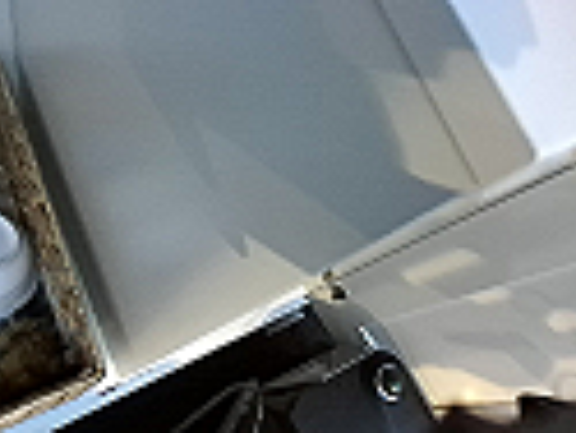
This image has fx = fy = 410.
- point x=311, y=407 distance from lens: 59.9 centimetres
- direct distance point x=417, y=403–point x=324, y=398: 17.0 centimetres
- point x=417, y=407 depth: 66.1 centimetres
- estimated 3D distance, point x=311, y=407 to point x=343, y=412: 5.4 centimetres
